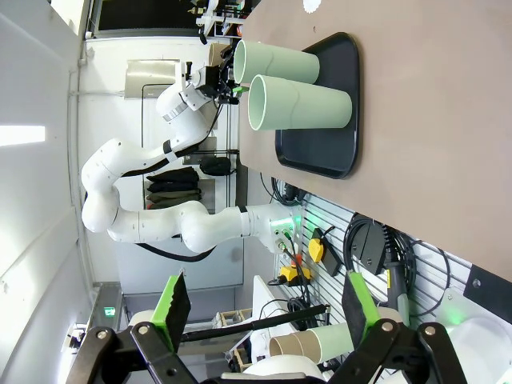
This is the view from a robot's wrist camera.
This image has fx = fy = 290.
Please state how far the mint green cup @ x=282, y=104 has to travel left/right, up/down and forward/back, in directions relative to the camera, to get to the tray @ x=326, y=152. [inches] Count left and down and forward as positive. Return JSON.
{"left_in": -3.8, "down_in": 1.8, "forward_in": 5.5}
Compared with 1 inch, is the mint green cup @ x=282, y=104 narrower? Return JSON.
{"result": false}
